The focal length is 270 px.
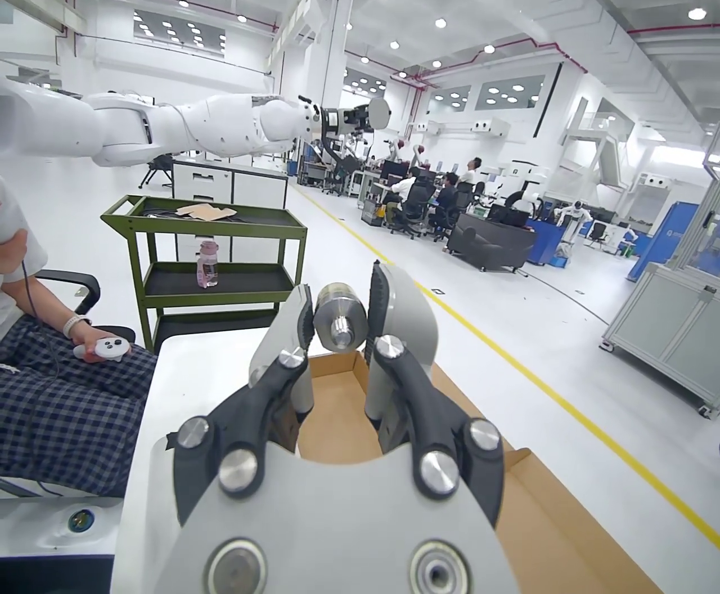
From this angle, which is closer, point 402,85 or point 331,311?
point 331,311

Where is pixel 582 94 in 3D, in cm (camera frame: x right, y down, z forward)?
(377.1, -307.9, 394.8)

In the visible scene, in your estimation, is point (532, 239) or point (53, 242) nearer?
point (53, 242)

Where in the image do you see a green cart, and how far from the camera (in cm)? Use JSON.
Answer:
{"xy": [208, 253], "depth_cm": 122.9}

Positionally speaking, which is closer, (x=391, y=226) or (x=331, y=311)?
(x=331, y=311)

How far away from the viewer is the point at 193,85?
585.3 centimetres

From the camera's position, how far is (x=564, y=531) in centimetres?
40.8

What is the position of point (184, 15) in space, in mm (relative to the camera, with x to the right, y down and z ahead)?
(-3533, -5791, 5292)

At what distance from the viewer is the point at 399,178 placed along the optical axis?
177.63 inches

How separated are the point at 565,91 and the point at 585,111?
47.7cm

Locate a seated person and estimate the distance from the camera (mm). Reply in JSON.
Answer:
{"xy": [52, 359], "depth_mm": 575}

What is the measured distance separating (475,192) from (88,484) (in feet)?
15.252

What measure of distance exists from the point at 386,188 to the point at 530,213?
6.876ft

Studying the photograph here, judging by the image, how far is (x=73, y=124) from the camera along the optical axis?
36.4 centimetres

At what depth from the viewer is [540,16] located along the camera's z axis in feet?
9.179

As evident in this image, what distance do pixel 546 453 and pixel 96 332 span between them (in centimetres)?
181.5

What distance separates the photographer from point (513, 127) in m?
4.899

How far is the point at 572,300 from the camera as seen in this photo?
310.3 centimetres

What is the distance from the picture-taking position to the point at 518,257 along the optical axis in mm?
3544
